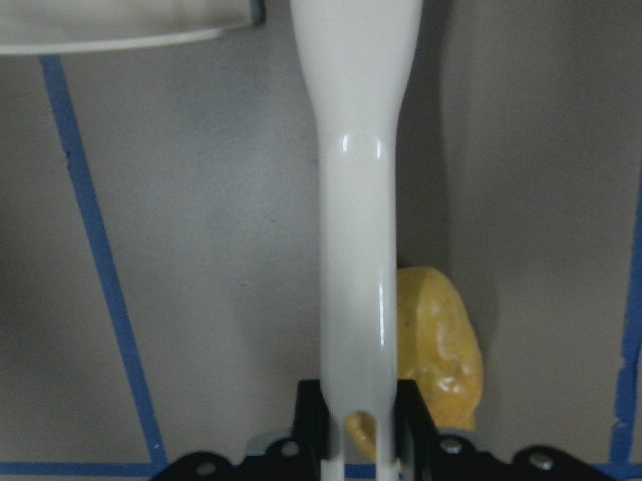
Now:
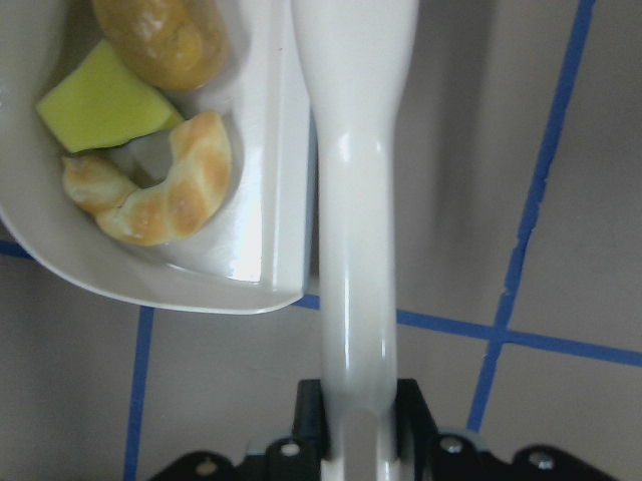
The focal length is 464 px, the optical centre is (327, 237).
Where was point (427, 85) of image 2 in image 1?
[445, 190]
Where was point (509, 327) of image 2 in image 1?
[630, 461]
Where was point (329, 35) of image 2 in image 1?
moved
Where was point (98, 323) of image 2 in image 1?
out of view
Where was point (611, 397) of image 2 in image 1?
out of view
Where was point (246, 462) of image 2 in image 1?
on the gripper
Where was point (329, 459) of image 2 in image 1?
moved
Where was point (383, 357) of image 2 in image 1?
moved
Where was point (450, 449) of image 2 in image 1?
on the gripper
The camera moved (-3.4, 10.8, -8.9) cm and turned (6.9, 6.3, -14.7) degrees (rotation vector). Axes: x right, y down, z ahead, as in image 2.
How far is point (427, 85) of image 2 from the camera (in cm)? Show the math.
Same point in image 1: (445, 190)
Lens distortion: small
With the camera's turn undone = (445, 190) rotated by (-6.9, -6.3, 14.7) degrees = (393, 270)
Disparity in y = 270 - 85 = 185 px
Pixels from centre = 270 - 237 = 33 px
Depth = (focal length · move down - pixels from centre · move ahead) / disparity = (464 · 10.8 - 33 · (-8.9)) / 185 = (5011.2 - (-293.7)) / 185 = 5304.9 / 185 = 28.7 cm
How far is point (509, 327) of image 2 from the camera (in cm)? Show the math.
Same point in image 1: (630, 461)
Lens distortion: small
With the camera's turn undone = (630, 461) rotated by (-6.9, -6.3, 14.7) degrees = (509, 585)
Disparity in y = 585 - 327 = 258 px
Pixels from centre = 585 - 237 = 348 px
Depth = (focal length · move down - pixels from centre · move ahead) / disparity = (464 · 10.8 - 348 · (-8.9)) / 258 = (5011.2 - (-3097.2)) / 258 = 8108.4 / 258 = 31.4 cm
